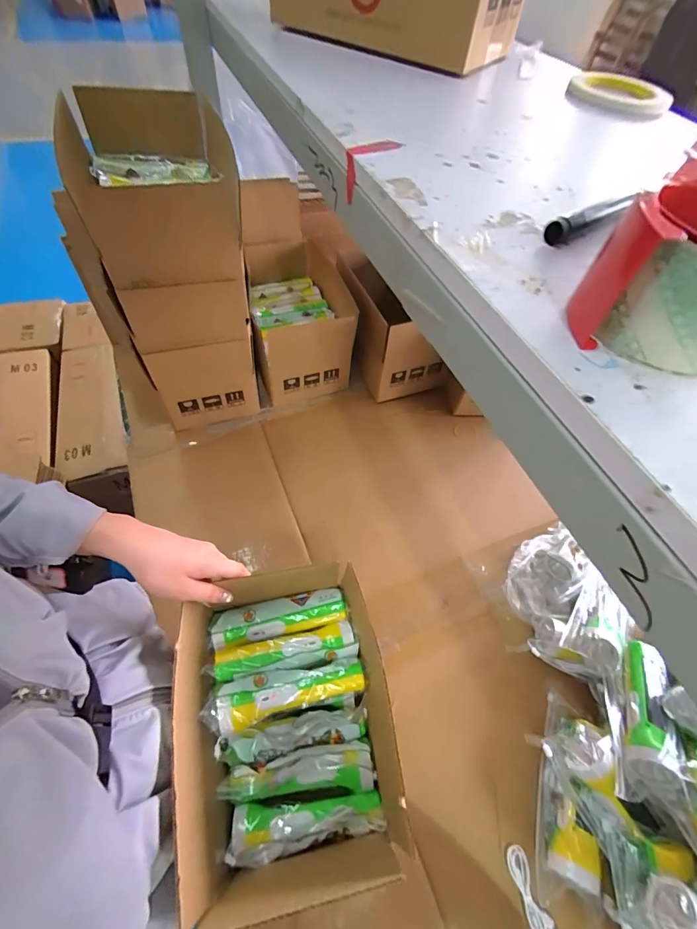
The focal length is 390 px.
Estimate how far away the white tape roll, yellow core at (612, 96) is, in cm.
45.5
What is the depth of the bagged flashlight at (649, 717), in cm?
50.1
